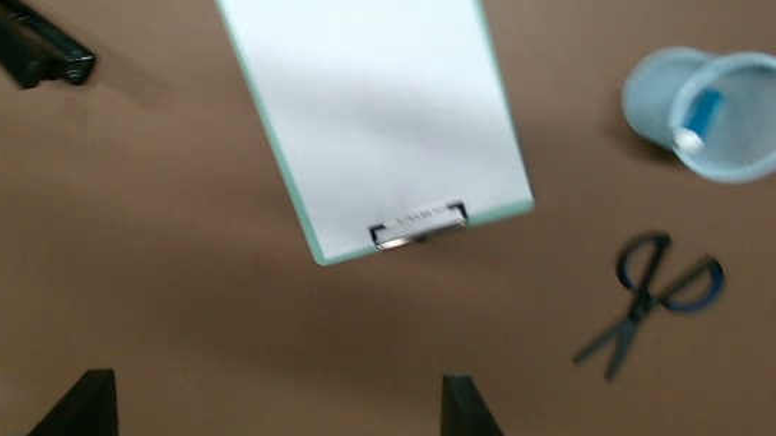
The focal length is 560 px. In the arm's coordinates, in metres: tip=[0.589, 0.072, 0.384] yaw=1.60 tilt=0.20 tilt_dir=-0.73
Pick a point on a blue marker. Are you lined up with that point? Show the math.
Blue marker: at (707, 103)
Where the gripper would land: (360, 145)
Gap right in the image ≈ 0.283 m
Gap up in the image ≈ 0.045 m
Image right, in the arm's axes = (cos(yaw), sin(yaw)) = (cos(1.60), sin(1.60)) = (-0.029, 1.000)
Image up, in the arm's axes = (-sin(yaw), cos(yaw)) = (-1.000, -0.029)
Move = gap right * image right + gap up * image up = 0.283 * (-0.029, 1.000) + 0.045 * (-1.000, -0.029) = (-0.053, 0.282) m
Target = tip + move = (0.589, 0.072) + (-0.053, 0.282) = (0.536, 0.354) m
Distance to move = sqrt((-0.053)^2 + 0.282^2) = 0.287 m
Lined up (within 0.02 m)? 0.287 >= 0.02, so no
